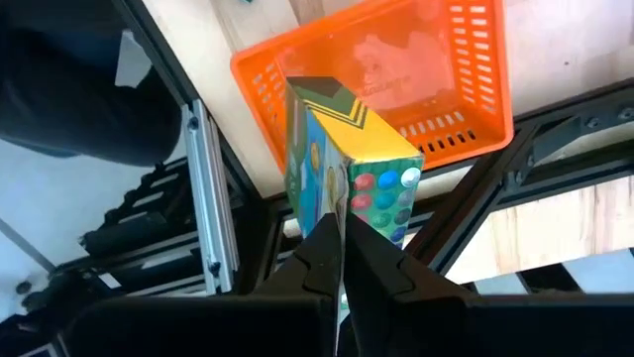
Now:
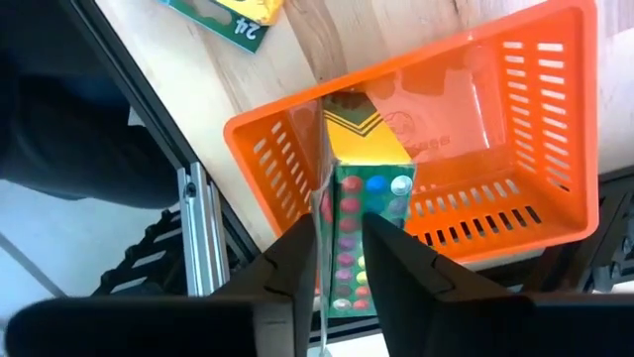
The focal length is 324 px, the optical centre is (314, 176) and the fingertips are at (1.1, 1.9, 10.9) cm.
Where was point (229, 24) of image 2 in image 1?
out of view
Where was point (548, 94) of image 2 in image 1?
[479, 46]
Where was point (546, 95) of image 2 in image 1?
[478, 47]
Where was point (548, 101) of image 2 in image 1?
[479, 52]
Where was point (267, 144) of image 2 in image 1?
[263, 79]
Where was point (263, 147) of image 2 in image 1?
[260, 80]
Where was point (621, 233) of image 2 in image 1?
[528, 150]
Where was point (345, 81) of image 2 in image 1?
[322, 28]
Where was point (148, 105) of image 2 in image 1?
[155, 45]
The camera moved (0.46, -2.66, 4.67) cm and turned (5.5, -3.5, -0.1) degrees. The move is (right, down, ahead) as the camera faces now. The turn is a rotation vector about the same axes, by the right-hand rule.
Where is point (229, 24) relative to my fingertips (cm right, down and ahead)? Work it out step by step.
Same point in image 1: out of view, so can't triangulate
Depth ~ 17.8 cm
Right of the camera = (x - centre x) * depth / focal length = (229 - 314) * 17.8 / 324 = -4.7 cm
Down from the camera = (y - centre y) * depth / focal length = (24 - 176) * 17.8 / 324 = -8.4 cm
Offset = (right, down, depth) - fingertips = (-4.7, -8.4, 17.8) - (1.1, 1.9, 10.9) = (-5.8, -10.3, 6.9) cm
Is that point where the fingertips would close? no
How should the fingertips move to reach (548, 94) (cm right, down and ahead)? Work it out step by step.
Same point in image 1: (479, 46)
Lens distortion: small
Corrected for the turn = (479, 46) rotated by (-5.5, 3.5, 0.1) degrees = (499, 78)
Shift in x = 499 - 548 = -49 px
Pixels from centre = 499 - 314 = 185 px
Depth = (focal length * move right - pixels from centre * move ahead) / shift = (324 * 0.46 - 185 * 4.67) / (-49) = (149.04 - 863.95) / (-49) = -714.91 / (-49) = 14.6 cm
Right of the camera ~ 10.7 cm
Down from the camera ~ -3.7 cm
Offset = (right, down, depth) - fingertips = (10.7, -3.7, 14.6) - (1.1, 1.9, 10.9) = (9.6, -5.6, 3.7) cm
Is that point where the fingertips would close? no
